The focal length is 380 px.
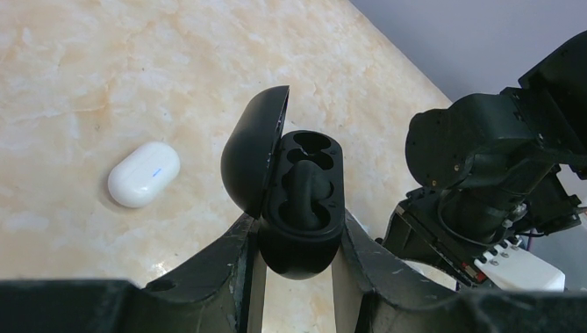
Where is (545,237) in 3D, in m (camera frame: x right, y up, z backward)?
(0.472, -0.133, -0.698)

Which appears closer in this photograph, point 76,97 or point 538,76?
point 538,76

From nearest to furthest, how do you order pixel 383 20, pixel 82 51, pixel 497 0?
pixel 82 51, pixel 497 0, pixel 383 20

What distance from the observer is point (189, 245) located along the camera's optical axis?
1.071 ft

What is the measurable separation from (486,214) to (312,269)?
246mm

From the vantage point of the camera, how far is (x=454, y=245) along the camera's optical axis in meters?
0.320

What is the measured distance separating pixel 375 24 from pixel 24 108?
677 mm

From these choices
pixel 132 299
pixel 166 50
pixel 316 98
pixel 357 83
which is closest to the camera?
pixel 132 299

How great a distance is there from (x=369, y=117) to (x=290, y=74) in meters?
0.141

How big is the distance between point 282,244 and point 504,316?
7.3 cm

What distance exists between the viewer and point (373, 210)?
47.9 centimetres

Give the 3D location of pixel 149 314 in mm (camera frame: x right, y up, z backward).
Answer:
(-16, -16, -42)

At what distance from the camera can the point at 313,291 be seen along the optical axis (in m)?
0.372

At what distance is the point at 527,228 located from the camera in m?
0.531

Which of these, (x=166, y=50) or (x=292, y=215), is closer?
(x=292, y=215)

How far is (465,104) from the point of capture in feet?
0.783

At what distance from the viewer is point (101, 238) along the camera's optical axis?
0.953 ft

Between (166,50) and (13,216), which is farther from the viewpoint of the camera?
(166,50)

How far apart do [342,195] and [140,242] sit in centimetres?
24.0

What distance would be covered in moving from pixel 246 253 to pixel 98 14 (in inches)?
15.21

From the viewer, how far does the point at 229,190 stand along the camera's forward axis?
0.331 feet

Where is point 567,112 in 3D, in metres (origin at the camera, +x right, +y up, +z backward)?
(0.177, 0.035, -0.240)

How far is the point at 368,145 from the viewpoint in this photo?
538mm
